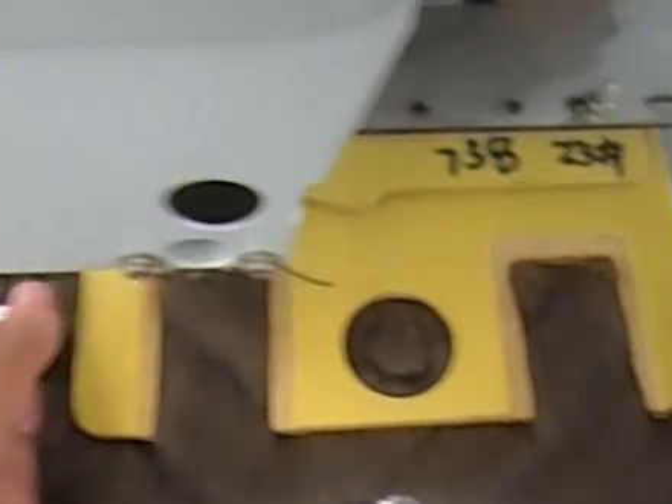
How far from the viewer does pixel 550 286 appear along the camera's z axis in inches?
10.29

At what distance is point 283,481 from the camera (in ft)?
0.77

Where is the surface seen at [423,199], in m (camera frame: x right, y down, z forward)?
(0.027, -0.016, 0.270)

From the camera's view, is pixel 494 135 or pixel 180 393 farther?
pixel 494 135

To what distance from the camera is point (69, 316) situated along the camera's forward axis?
9.94 inches

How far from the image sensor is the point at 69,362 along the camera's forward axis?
0.25 metres

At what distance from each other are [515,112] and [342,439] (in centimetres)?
11.8

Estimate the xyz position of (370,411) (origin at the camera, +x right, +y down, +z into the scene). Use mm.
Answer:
(10, 45, 244)

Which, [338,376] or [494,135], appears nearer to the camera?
[338,376]

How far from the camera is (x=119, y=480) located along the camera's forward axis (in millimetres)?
234

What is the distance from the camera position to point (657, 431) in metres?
0.24

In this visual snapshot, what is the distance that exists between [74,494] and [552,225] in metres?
0.16

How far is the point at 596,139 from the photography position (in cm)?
27.7

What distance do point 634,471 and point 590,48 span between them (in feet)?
0.46

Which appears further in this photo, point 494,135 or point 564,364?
point 494,135

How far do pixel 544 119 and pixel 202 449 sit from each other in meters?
0.15

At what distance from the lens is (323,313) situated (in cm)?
25.5

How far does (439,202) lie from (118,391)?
11.0 cm

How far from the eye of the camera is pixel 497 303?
0.846ft

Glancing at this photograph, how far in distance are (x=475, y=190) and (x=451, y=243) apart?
0.02 m

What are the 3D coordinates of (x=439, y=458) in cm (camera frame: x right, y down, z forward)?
(2.9, 5.7, 24.1)
